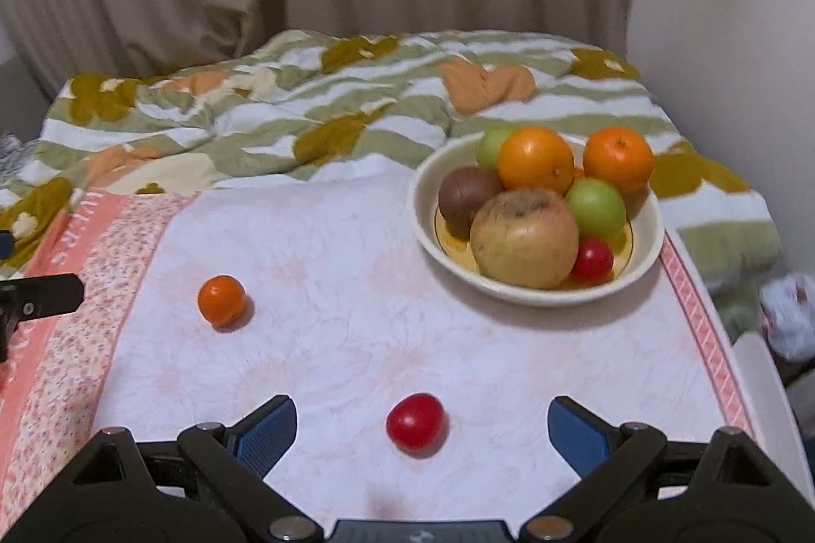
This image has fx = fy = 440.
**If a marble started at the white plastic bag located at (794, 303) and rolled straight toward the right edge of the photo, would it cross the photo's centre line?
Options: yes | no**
no

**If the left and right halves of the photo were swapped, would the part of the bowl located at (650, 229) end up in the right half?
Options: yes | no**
no

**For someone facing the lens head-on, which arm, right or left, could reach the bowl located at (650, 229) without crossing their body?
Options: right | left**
left

